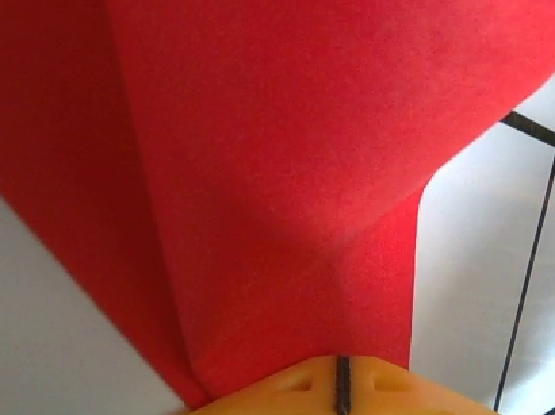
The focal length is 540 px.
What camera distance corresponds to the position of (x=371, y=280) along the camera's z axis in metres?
0.097

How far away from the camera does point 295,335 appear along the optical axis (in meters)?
0.088

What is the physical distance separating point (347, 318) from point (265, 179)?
0.034 m

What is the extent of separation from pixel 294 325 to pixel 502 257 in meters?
0.079

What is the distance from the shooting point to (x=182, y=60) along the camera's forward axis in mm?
62

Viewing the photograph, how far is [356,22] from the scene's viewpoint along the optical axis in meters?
0.077

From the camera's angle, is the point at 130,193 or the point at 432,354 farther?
the point at 432,354

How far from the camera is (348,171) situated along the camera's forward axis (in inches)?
3.32

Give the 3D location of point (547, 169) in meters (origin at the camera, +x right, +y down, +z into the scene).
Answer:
(0.080, -0.011, 0.150)

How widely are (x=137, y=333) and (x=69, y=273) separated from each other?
1.2 cm

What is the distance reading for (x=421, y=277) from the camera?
0.113 m

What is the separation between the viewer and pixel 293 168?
0.252 feet

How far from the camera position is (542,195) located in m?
0.150

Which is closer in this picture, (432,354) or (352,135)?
(352,135)

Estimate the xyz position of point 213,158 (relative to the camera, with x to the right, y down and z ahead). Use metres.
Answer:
(-0.008, -0.006, 0.069)

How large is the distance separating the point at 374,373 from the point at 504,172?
7.2 centimetres

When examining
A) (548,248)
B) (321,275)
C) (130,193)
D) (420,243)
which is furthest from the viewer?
(548,248)

